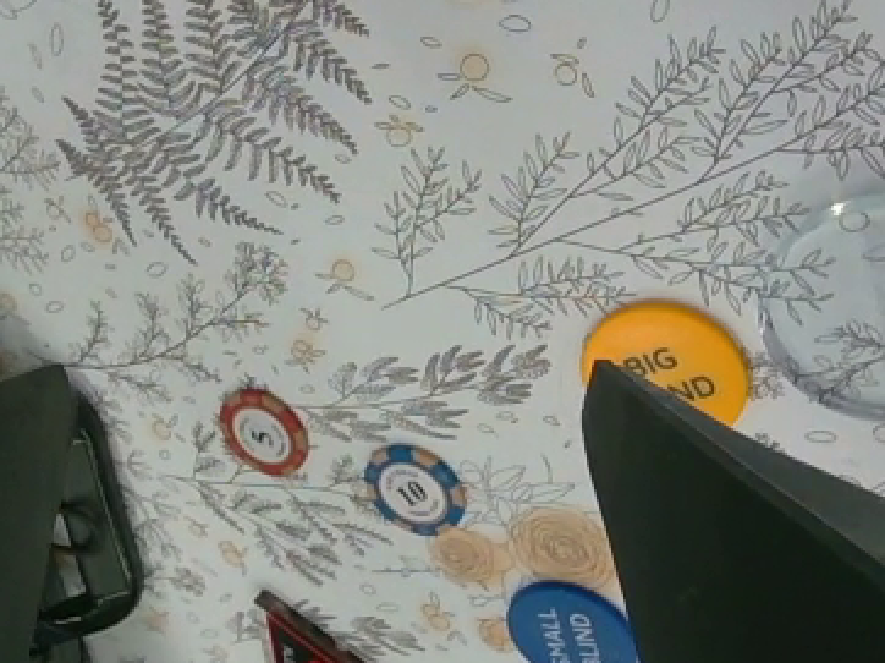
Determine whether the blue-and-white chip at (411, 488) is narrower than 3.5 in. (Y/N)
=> Y
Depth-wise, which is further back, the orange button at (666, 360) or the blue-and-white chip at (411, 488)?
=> blue-and-white chip
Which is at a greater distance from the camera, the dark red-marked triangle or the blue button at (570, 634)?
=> dark red-marked triangle
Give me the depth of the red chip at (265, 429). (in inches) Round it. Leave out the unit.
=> 15
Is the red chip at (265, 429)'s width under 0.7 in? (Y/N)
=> N
